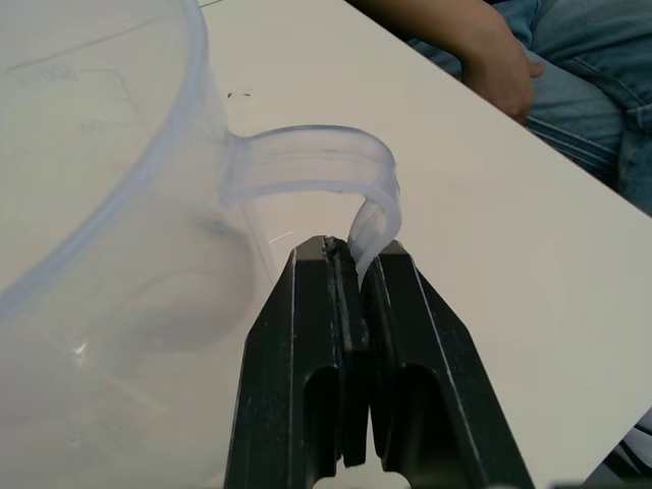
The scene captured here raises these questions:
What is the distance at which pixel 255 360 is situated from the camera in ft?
0.199

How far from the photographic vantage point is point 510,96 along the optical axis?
50.9 centimetres

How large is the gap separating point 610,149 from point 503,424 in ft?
2.392

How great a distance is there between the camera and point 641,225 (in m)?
0.219

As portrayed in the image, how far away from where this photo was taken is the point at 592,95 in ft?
2.061

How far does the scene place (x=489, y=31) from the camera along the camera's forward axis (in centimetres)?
48.8

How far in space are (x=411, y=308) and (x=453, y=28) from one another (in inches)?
20.82

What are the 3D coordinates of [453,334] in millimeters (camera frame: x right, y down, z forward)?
(20, 15, 63)

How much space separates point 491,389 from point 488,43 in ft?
1.769

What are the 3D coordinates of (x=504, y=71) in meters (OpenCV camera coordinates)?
(0.228, -0.214, 0.500)

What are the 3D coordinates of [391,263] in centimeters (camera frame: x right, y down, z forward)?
(1.2, 0.4, 7.2)

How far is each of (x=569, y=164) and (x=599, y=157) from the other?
485 millimetres

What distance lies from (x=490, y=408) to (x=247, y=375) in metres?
0.036

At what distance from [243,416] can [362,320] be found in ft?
0.075

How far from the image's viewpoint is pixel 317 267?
0.233 ft

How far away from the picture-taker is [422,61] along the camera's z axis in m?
0.321

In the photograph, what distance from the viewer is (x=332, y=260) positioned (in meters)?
0.074

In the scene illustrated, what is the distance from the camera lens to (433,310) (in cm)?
6.5
